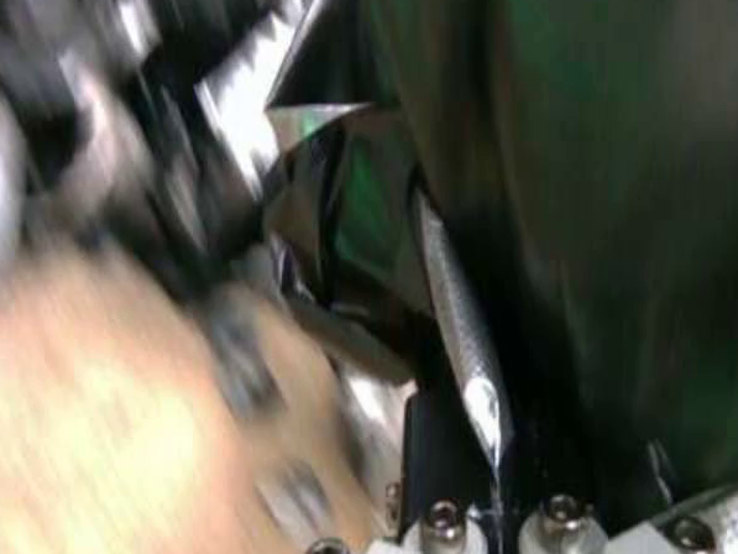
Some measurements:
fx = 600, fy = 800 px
**Question:** What depth would a depth sensor at the camera report for pixel x=200, y=312, in inches? Reply in plain English.
**Answer:** From where the picture was taken, pixel x=200, y=312 is about 22 in away.

**Question:** Which object has the greater depth, pixel x=189, y=31 or pixel x=12, y=219? Reply in plain English.
**Answer:** Of pixel x=189, y=31 and pixel x=12, y=219, the one with the larger depth is pixel x=189, y=31.

**Question:** Tell me the distance from the camera to pixel x=195, y=278. Answer in inches. Reply in plain English.
**Answer:** From the lens, pixel x=195, y=278 is about 22 in away.

**Question:** How far away does pixel x=188, y=156 sit from the point where this was shot, in inches? Reply in plain English.
**Answer:** In this image, the depth of pixel x=188, y=156 is roughly 21 in.

